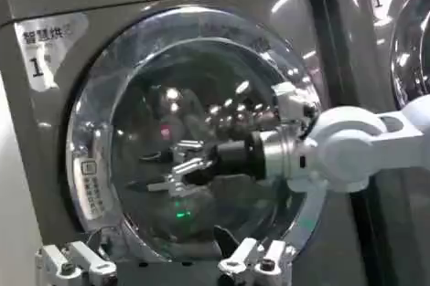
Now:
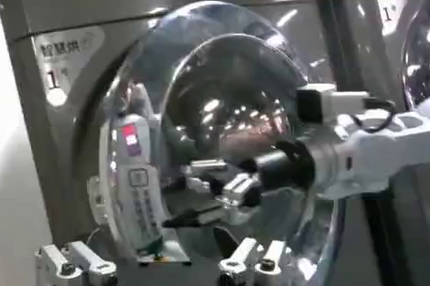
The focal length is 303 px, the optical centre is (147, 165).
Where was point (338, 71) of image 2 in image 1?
[327, 60]
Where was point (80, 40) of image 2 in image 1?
[64, 27]
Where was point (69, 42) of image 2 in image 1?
[52, 29]
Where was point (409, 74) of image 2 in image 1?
[400, 63]
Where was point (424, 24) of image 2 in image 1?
[416, 9]
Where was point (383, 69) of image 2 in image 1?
[373, 58]
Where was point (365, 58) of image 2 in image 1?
[355, 47]
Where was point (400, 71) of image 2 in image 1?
[390, 60]
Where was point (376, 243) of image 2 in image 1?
[361, 231]
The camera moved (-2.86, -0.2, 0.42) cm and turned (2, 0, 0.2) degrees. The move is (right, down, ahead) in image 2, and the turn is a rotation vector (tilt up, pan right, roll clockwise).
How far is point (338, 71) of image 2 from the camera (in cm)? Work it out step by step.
Same point in image 1: (327, 60)
Lens distortion: small
With the camera's turn undone = (327, 60) rotated by (-2, 0, -0.2) degrees = (325, 71)
Disparity in x = 325 - 338 = -13 px
Pixels from centre = 325 - 147 = 178 px
Depth = (focal length * move right - pixels from centre * move ahead) / disparity = (303 * (-2.86) - 178 * 0.42) / (-13) = (-866.58 - 74.76) / (-13) = -941.34 / (-13) = 72.4 cm
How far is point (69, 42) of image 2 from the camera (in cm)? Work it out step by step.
Same point in image 1: (52, 29)
Lens distortion: small
With the camera's turn undone = (52, 29) rotated by (-2, 0, -0.2) degrees = (53, 42)
Disparity in x = 53 - 69 = -16 px
Pixels from centre = 53 - 147 = -94 px
Depth = (focal length * move right - pixels from centre * move ahead) / disparity = (303 * (-2.86) - (-94) * 0.42) / (-16) = (-866.58 - (-39.48)) / (-16) = -827.1 / (-16) = 51.7 cm
